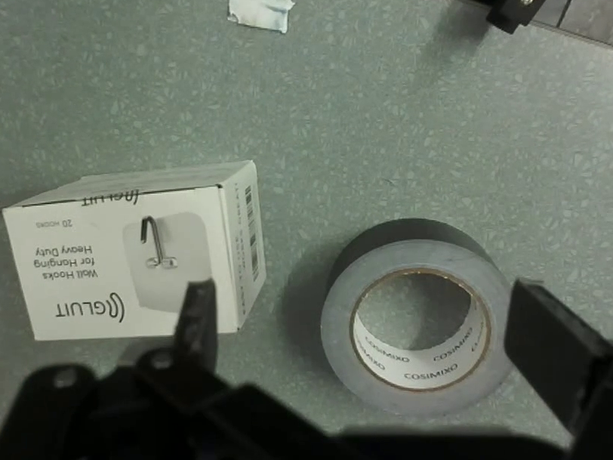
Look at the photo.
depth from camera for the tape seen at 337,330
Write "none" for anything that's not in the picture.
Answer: 34.9cm
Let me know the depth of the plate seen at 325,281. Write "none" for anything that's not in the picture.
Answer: none
